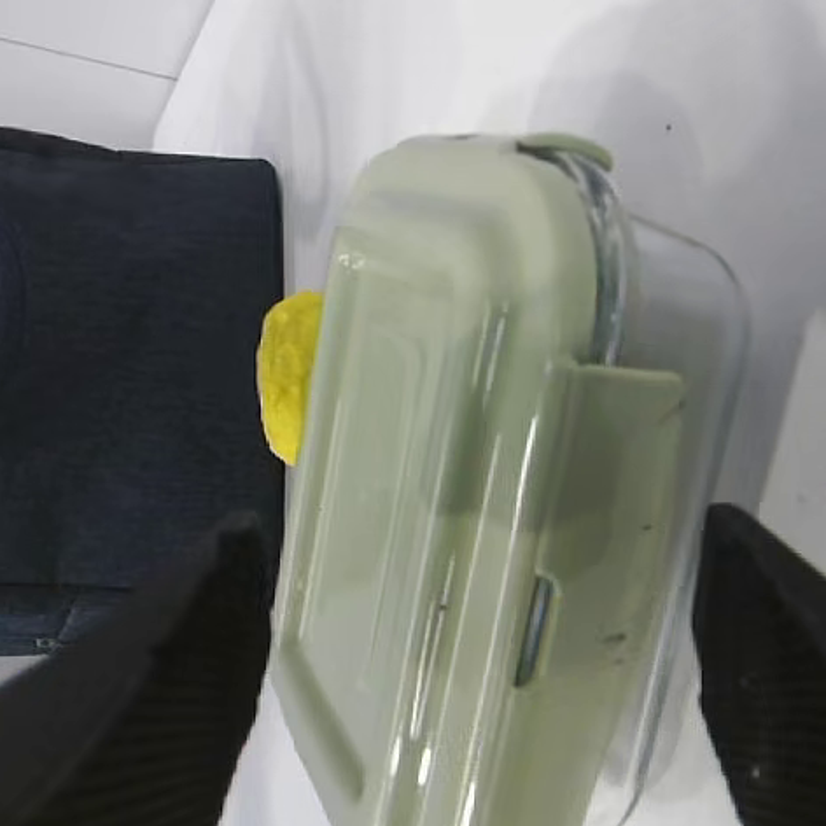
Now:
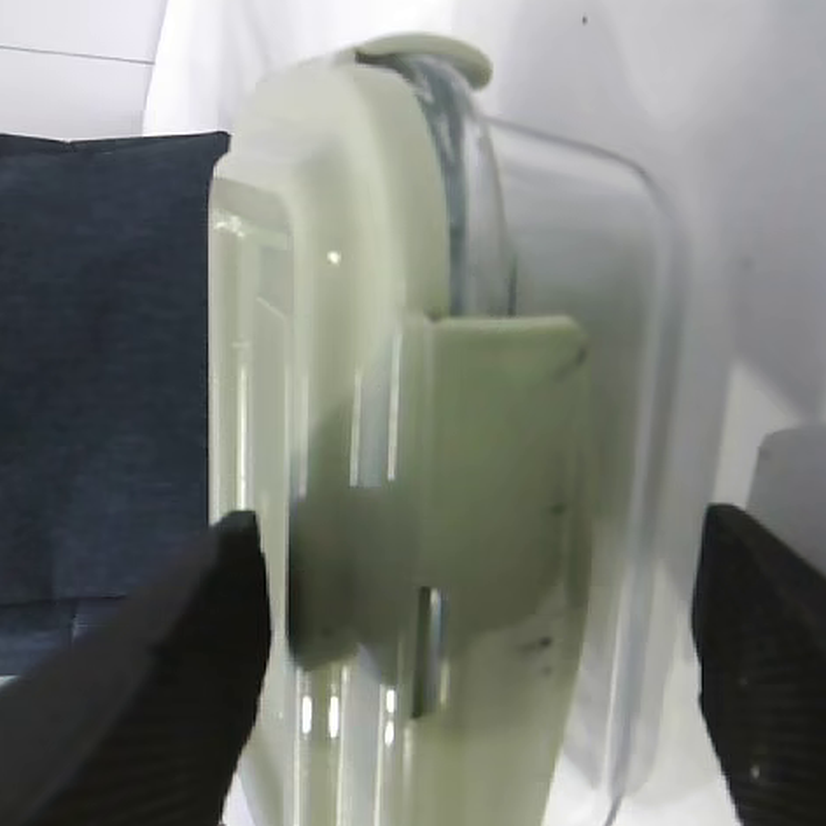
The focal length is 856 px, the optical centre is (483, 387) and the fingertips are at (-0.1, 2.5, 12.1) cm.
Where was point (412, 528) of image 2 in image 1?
[538, 530]
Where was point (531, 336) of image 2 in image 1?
[650, 386]
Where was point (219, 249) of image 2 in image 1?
[339, 286]
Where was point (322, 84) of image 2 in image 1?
[488, 167]
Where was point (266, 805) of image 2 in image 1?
[339, 775]
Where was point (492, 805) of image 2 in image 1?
[563, 771]
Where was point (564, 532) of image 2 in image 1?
[649, 548]
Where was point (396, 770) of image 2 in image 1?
[494, 728]
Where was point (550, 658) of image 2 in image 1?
[623, 651]
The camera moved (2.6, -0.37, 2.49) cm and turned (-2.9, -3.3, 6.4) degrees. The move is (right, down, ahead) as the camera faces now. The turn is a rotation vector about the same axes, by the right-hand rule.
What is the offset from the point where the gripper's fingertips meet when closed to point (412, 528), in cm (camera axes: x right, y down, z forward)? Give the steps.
In image 1: (538, 530)
Lens distortion: small
Corrected for the turn = (538, 530) rotated by (2.9, 3.3, -6.4) degrees = (600, 477)
Shift in x = 600 − 412 = 188 px
Pixels from centre = 600 − 483 = 117 px
Depth = (focal length × move right − pixels from centre × move ahead) / shift = (856 × 2.6 − 117 × 2.49) / 188 = (2225.6 − 291.33) / 188 = 1934.27 / 188 = 10.3 cm
Right of the camera = (x − centre x) × depth / focal length = (412 − 483) × 10.3 / 856 = -0.9 cm
Down from the camera = (y − centre y) × depth / focal length = (528 − 387) × 10.3 / 856 = 1.7 cm
Offset = (right, down, depth) − fingertips = (-0.9, 1.7, 10.3) − (-0.1, 2.5, 12.1) = (-0.8, -0.8, -1.8) cm
If I closed now, would that point be between the fingertips? maybe
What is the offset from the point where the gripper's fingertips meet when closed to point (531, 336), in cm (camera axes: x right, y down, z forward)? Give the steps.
In image 1: (650, 386)
Lens distortion: small
Corrected for the turn = (650, 386) rotated by (2.9, 3.3, -6.4) degrees = (698, 321)
Shift in x = 698 − 531 = 167 px
Pixels from centre = 698 − 483 = 215 px
Depth = (focal length × move right − pixels from centre × move ahead) / shift = (856 × 2.6 − 215 × 2.49) / 167 = (2225.6 − 535.35) / 167 = 1690.25 / 167 = 10.1 cm
Right of the camera = (x − centre x) × depth / focal length = (531 − 483) × 10.1 / 856 = 0.6 cm
Down from the camera = (y − centre y) × depth / focal length = (336 − 387) × 10.1 / 856 = -0.6 cm
Offset = (right, down, depth) − fingertips = (0.6, -0.6, 10.1) − (-0.1, 2.5, 12.1) = (0.7, -3.1, -2.0) cm
If I closed now, would that point be between the fingertips? no
